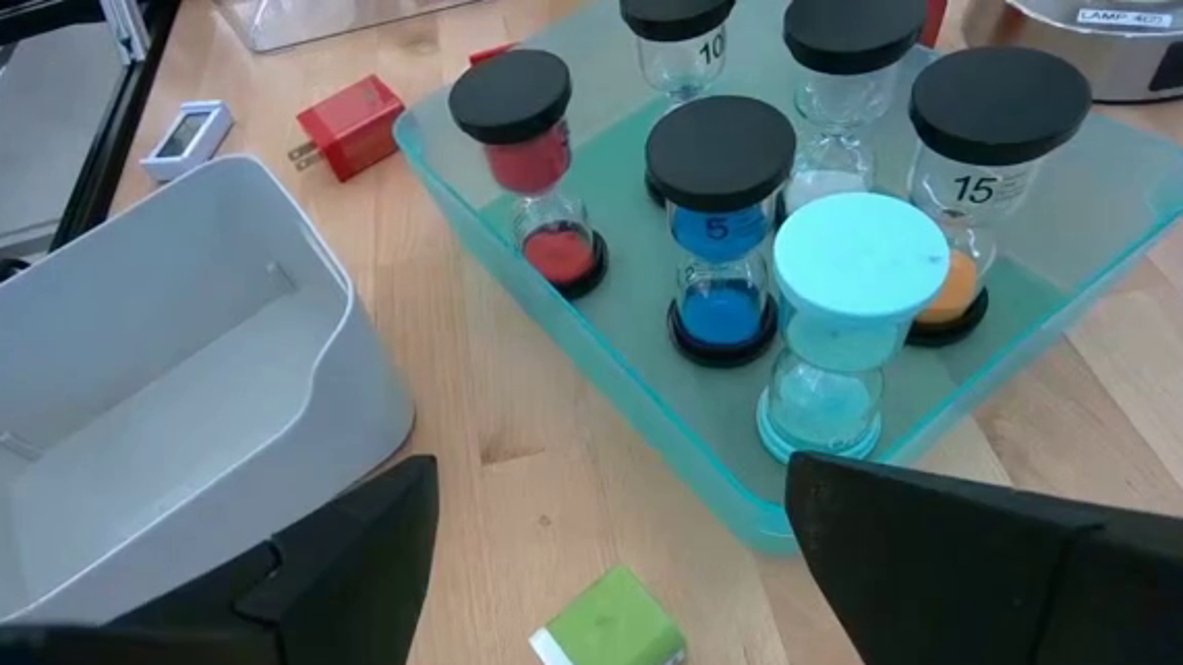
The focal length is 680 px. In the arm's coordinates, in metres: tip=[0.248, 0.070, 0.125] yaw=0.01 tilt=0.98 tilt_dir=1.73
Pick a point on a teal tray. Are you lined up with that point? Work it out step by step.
Teal tray: pixel (1121, 183)
Spot straight below the gripper: (677, 642)
Error right in the image ≈ 0.167 m
Error up in the image ≈ 0.136 m
Image right, in the arm's axes = (cos(yaw), sin(yaw)) = (cos(0.01), sin(0.01)) = (1.000, 0.010)
Image up, in the arm's axes = (-sin(yaw), cos(yaw)) = (-0.010, 1.000)
Move = error right · image right + error up · image up = 0.167 · (1.000, 0.010) + 0.136 · (-0.010, 1.000) = (0.166, 0.138) m
Goal = tip + move = (0.248, 0.070) + (0.166, 0.138) = (0.414, 0.208) m
Distance to move = √(0.166² + 0.138²) = 0.216 m
Lined up (within 0.02 m)? 0.216 ≥ 0.02, so no
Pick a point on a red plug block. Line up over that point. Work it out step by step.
Red plug block: pixel (347, 123)
Spot straight below the gripper: (677, 642)
Error right in the image ≈ -0.161 m
Error up in the image ≈ 0.293 m
Image right, in the arm's axes = (cos(yaw), sin(yaw)) = (cos(0.01), sin(0.01)) = (1.000, 0.010)
Image up, in the arm's axes = (-sin(yaw), cos(yaw)) = (-0.010, 1.000)
Move = error right · image right + error up · image up = -0.161 · (1.000, 0.010) + 0.293 · (-0.010, 1.000) = (-0.164, 0.291) m
Goal = tip + move = (0.248, 0.070) + (-0.164, 0.291) = (0.084, 0.361) m
Distance to move = √((-0.164)² + 0.291²) = 0.334 m
Lined up already (within 0.02 m)? 0.334 ≥ 0.02, so no
